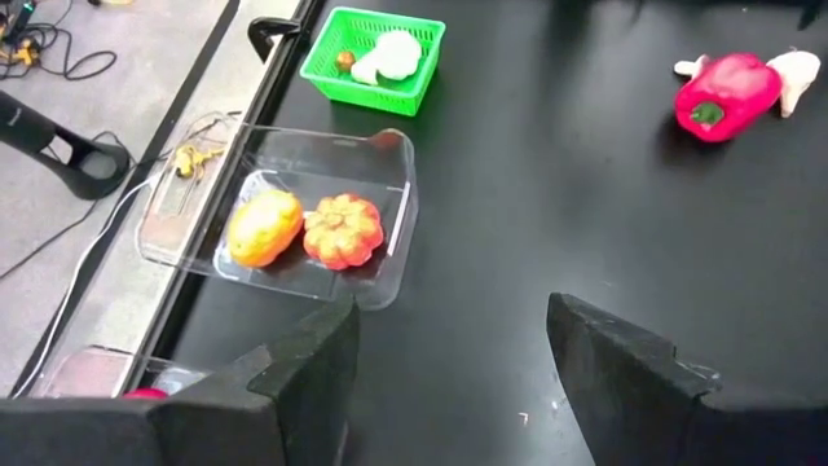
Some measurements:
With x increasing rightward in the image, would sorting the list [the red pepper located at (734, 89), the orange pumpkin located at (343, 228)] by descending x leave it unchanged?
A) no
B) yes
-> B)
The red pepper located at (734, 89) sits toward which compass direction, west or east, if this photo was taken with the camera level and looking north?
A) west
B) east
-> B)
If the robot collected items in top-down order as shown in the photo, which of the orange pumpkin or the red pepper located at (734, 89) would be collected later?
A) the orange pumpkin
B) the red pepper
-> A)
If detections are sorted by top-left-origin y in descending order, which comes first, the orange pumpkin or the red pepper located at (734, 89)?
A) the red pepper
B) the orange pumpkin
-> B)
